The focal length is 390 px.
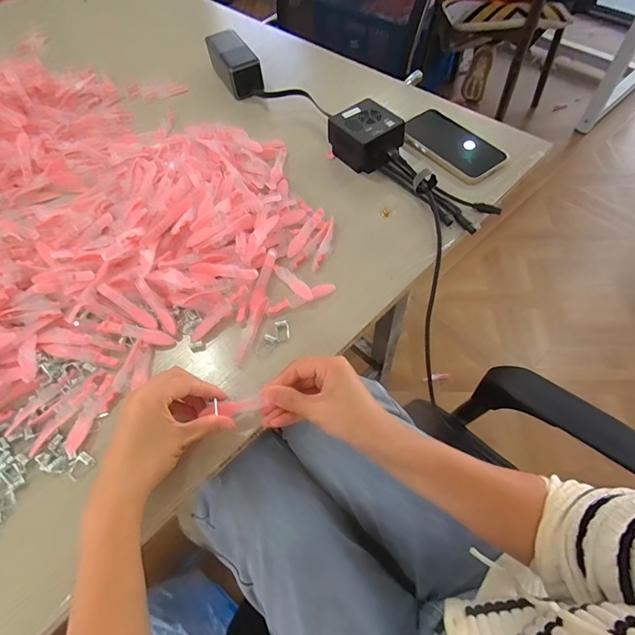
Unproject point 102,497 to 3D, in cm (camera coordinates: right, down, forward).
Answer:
(-15.6, 13.1, 28.4)

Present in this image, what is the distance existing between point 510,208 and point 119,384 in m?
1.396

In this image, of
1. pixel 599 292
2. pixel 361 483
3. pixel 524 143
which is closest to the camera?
pixel 361 483

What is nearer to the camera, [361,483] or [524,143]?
[361,483]

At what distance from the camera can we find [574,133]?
168.1 centimetres

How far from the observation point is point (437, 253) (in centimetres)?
44.2

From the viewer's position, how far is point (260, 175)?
521mm

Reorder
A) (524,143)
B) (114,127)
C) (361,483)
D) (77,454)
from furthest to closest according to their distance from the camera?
(114,127), (524,143), (361,483), (77,454)

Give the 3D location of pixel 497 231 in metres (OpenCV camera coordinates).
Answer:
(0.620, -0.297, 1.343)

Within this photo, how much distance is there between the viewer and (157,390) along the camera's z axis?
0.316 meters

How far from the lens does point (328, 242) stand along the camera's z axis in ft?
1.502

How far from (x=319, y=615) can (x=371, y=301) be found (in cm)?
31.3

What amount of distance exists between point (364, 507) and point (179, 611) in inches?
15.67

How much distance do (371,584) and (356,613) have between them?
3.5 centimetres

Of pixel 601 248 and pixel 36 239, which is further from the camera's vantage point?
pixel 601 248

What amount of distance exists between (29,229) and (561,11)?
1640 millimetres

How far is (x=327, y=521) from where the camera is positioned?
16.16 inches

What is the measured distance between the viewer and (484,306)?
4.100 ft

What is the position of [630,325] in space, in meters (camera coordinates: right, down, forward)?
(0.966, 0.025, 1.207)

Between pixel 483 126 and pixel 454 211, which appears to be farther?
pixel 483 126

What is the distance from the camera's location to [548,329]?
1.224m

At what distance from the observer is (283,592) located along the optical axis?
378 millimetres

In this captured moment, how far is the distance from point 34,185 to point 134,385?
35.1cm
